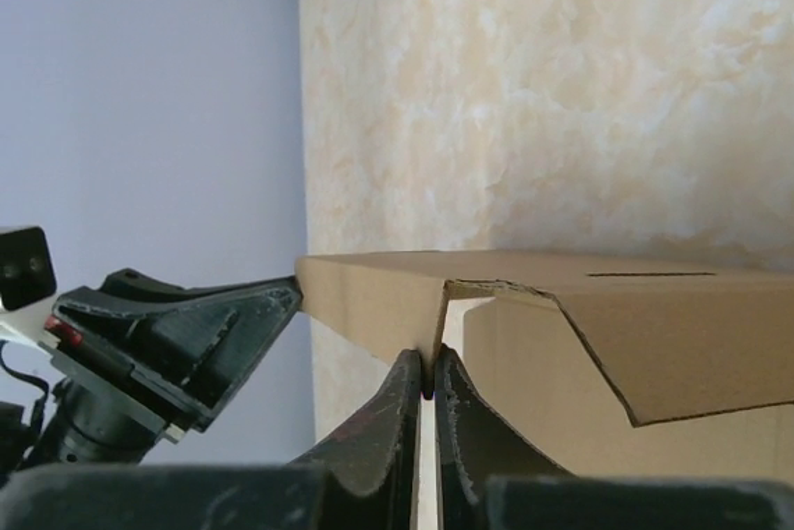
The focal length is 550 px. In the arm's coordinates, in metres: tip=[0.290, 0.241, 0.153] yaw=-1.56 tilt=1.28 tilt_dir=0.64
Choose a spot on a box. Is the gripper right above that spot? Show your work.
Box: at (635, 367)
Where the gripper would land: (743, 340)
Offset right in the picture ≈ 0.062 m, ignoring height (the point only appears left of the landing spot because of the viewpoint)
Offset up in the picture ≈ 0.005 m, ignoring height (the point only appears below the landing spot because of the viewpoint)
Picture right, in the arm's axes = (cos(yaw), sin(yaw)) = (cos(-1.56), sin(-1.56)) = (0.011, -1.000)
Picture up, in the arm's axes = (-sin(yaw), cos(yaw)) = (1.000, 0.011)
Move = offset right · picture right + offset up · picture up = 0.062 · (0.011, -1.000) + 0.005 · (1.000, 0.011) = (0.006, -0.062) m
Goal = tip + move = (0.290, 0.241) + (0.006, -0.062) = (0.296, 0.179) m
Distance to move = √(0.006² + (-0.062)²) = 0.062 m
Lined up (within 0.02 m)? 0.062 ≥ 0.02, so no
